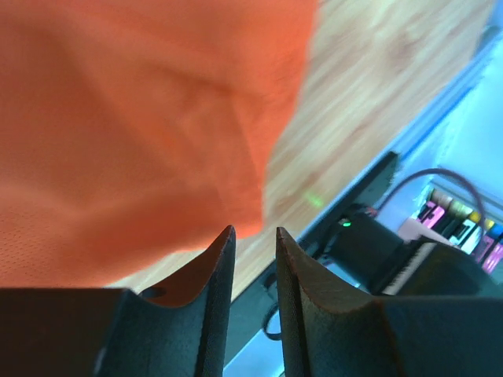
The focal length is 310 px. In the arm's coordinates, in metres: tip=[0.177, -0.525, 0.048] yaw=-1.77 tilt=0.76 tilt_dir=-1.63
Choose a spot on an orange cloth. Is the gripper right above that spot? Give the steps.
Orange cloth: pixel (147, 109)
Where the gripper would land: (224, 206)
Error right in the image ≈ -0.025 m
Error up in the image ≈ 0.064 m
Image right, in the arm's axes = (cos(yaw), sin(yaw)) = (cos(-1.77), sin(-1.77)) = (-0.198, -0.980)
Image up, in the arm's axes = (-sin(yaw), cos(yaw)) = (0.980, -0.198)
Move = error right × image right + error up × image up = -0.025 × (-0.198, -0.980) + 0.064 × (0.980, -0.198) = (0.068, 0.012) m
Goal = tip + move = (0.177, -0.525) + (0.068, 0.012) = (0.245, -0.513) m
Length of the move = √(0.068² + 0.012²) = 0.069 m
Lined up (within 0.02 m)? 0.069 ≥ 0.02, so no
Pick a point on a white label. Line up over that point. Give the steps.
White label: pixel (423, 251)
Where the gripper would land: (224, 206)
Error right in the image ≈ 0.143 m
Error up in the image ≈ -0.097 m
Image right, in the arm's axes = (cos(yaw), sin(yaw)) = (cos(-1.77), sin(-1.77)) = (-0.198, -0.980)
Image up, in the arm's axes = (-sin(yaw), cos(yaw)) = (0.980, -0.198)
Move = error right × image right + error up × image up = 0.143 × (-0.198, -0.980) + (-0.097) × (0.980, -0.198) = (-0.123, -0.121) m
Goal = tip + move = (0.177, -0.525) + (-0.123, -0.121) = (0.054, -0.646) m
Length of the move = √((-0.123)² + (-0.121)²) = 0.173 m
Lined up to begin with (within 0.02 m)? 0.173 ≥ 0.02, so no
